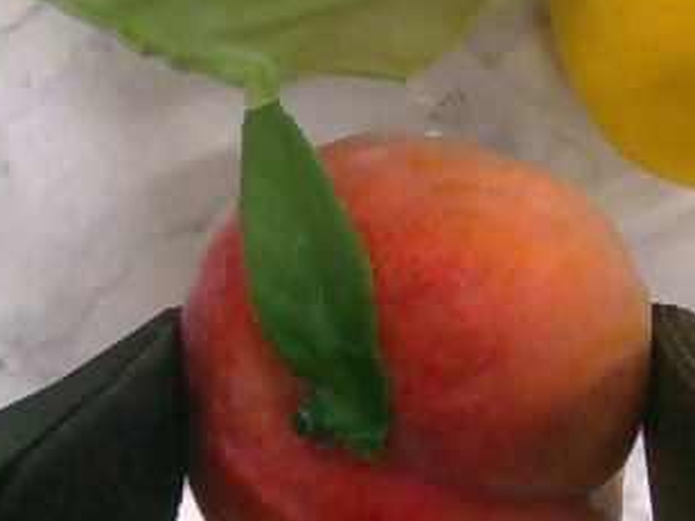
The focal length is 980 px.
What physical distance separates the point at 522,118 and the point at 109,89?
82mm

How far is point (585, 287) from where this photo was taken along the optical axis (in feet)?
0.40

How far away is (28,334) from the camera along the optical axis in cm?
19.1

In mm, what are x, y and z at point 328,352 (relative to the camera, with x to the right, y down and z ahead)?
(-2, 11, 116)

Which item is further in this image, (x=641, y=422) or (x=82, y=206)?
(x=82, y=206)

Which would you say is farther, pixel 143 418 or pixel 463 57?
pixel 463 57

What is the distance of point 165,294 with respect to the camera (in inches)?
7.68

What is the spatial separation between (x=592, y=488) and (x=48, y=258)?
111 millimetres

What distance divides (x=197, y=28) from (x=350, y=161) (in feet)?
0.08

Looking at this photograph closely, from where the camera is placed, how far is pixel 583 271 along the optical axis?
4.77 inches

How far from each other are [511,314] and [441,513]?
0.03 meters

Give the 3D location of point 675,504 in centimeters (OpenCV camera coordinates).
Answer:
(4.0, 3.0, 11.6)

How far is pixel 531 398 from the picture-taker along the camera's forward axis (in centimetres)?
11.5

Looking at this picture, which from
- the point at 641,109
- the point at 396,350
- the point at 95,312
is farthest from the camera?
the point at 95,312

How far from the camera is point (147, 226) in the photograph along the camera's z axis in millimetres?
190

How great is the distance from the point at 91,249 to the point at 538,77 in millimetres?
94

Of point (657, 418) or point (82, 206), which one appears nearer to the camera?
point (657, 418)

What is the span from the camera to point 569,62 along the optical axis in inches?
7.12

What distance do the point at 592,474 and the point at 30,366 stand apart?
114mm

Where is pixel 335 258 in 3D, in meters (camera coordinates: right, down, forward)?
(-0.001, 0.000, 0.114)

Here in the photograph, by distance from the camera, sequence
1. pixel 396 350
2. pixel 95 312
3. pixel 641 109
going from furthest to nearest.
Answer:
pixel 95 312 > pixel 641 109 > pixel 396 350

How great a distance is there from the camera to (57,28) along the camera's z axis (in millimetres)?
175

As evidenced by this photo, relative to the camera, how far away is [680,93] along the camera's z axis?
6.45 inches
